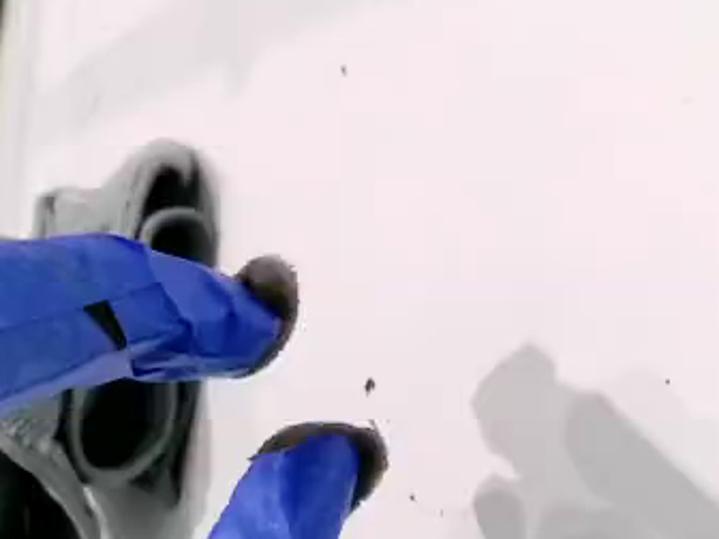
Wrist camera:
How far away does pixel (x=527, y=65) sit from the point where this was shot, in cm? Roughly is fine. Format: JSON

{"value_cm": 16}

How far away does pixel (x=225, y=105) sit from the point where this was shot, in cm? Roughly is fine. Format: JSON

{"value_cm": 27}

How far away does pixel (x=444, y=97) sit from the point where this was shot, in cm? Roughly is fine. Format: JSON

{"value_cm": 17}

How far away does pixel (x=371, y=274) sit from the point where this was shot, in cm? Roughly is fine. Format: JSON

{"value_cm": 18}

